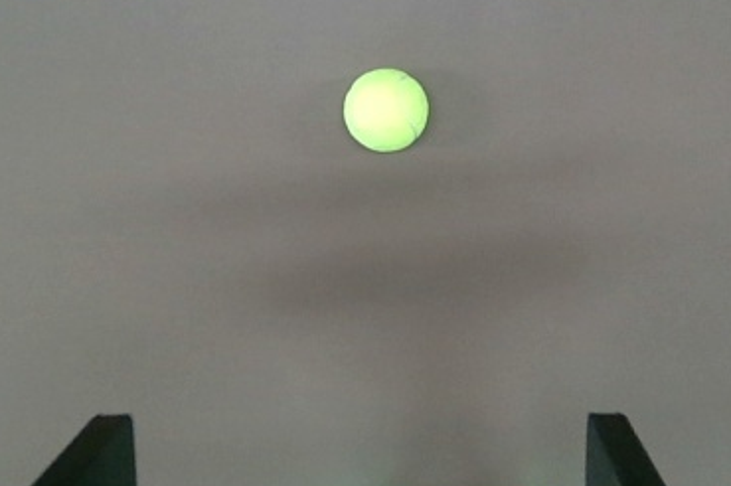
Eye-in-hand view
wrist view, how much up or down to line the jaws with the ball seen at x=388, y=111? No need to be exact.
Up 44mm.
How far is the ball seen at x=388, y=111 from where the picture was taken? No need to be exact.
590mm.
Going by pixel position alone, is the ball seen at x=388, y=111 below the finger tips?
No.
